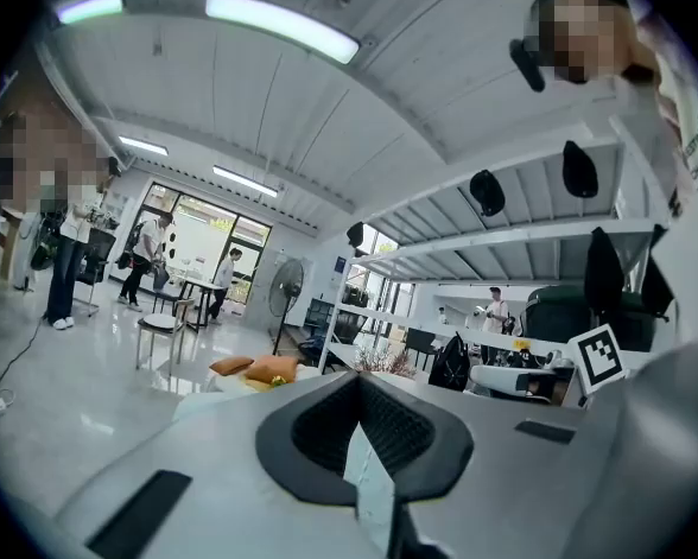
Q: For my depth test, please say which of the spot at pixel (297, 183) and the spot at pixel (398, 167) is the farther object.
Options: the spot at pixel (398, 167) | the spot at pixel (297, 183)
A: the spot at pixel (297, 183)
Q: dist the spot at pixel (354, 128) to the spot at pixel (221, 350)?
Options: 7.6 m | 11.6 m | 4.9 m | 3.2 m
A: 3.2 m
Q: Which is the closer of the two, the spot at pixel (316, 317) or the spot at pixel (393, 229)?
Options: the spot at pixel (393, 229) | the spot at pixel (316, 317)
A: the spot at pixel (393, 229)
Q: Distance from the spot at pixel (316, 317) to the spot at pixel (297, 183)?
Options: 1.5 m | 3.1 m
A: 3.1 m
